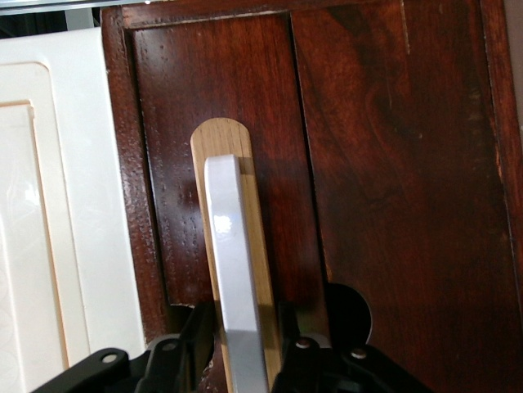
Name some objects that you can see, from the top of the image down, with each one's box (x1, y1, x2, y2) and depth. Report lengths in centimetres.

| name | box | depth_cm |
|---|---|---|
| dark brown wooden door | [103, 0, 523, 392] | 15.9 |
| white cabinet door | [0, 29, 145, 392] | 16.0 |

